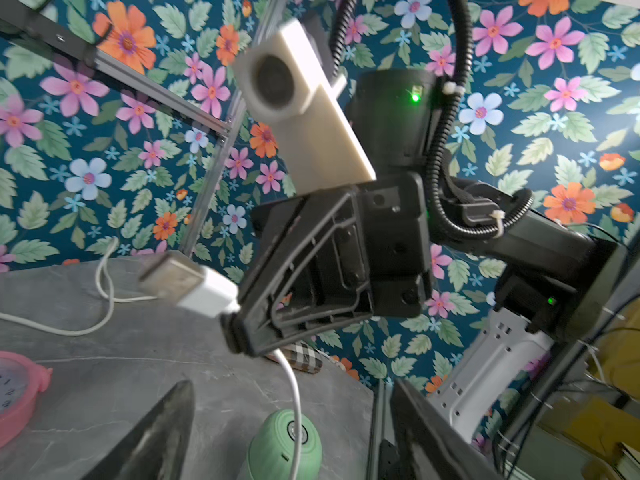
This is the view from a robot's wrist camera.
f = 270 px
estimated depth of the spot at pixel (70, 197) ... 49.5cm
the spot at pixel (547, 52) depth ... 60.7cm
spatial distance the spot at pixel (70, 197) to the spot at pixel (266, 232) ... 61.2cm
